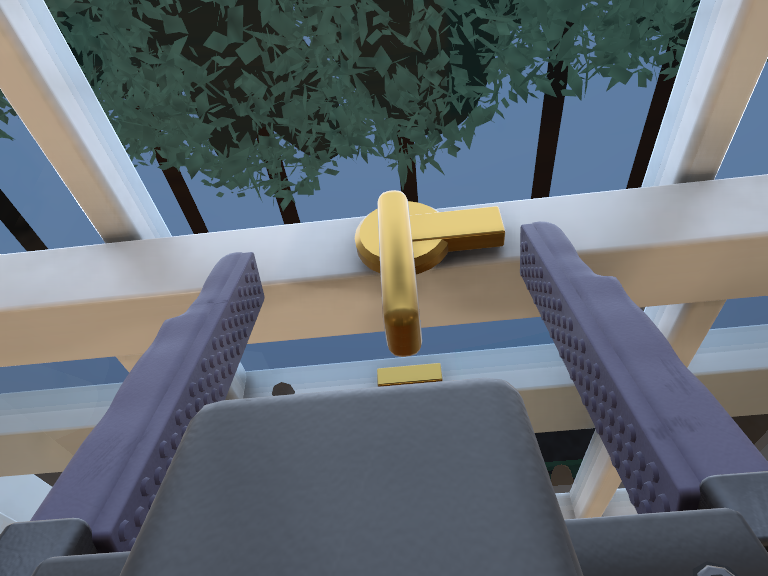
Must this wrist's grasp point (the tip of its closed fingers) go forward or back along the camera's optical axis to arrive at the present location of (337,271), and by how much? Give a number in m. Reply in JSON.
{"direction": "forward", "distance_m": 0.023}

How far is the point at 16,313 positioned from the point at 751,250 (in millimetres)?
262

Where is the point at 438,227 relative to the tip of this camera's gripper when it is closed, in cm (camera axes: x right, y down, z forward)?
(1.8, -1.3, 1.9)

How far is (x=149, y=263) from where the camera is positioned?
20.4 cm

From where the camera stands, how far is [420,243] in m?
0.184

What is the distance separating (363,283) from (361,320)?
0.070ft

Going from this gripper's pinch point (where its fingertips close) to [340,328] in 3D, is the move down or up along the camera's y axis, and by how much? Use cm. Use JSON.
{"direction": "down", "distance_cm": 2.4}

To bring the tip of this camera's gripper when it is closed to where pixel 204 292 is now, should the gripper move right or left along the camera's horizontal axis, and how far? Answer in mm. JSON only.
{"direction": "left", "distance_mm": 49}

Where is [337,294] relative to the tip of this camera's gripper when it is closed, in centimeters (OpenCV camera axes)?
(-1.8, 1.0, 2.8)

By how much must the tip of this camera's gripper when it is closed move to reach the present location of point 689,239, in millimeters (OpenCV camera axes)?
(103, -8, 16)

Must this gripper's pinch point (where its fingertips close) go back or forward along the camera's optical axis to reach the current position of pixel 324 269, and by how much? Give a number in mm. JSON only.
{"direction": "forward", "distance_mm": 24}

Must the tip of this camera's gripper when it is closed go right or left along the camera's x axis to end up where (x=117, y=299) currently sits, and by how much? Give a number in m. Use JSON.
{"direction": "left", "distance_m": 0.097}

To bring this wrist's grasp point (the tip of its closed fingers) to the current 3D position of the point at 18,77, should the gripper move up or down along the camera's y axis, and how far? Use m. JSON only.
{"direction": "up", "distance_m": 0.058}

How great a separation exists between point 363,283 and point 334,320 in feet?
0.078

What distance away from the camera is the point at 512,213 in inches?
7.94

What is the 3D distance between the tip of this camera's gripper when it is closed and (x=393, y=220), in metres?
0.013

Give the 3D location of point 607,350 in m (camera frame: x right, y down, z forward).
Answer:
(0.043, 0.012, 0.104)

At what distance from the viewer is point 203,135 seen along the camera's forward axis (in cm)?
421.8

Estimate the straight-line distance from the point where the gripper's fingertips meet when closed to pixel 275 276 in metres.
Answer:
0.047

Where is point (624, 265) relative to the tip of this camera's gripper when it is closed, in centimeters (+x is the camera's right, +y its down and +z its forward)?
(8.3, 0.0, 2.2)
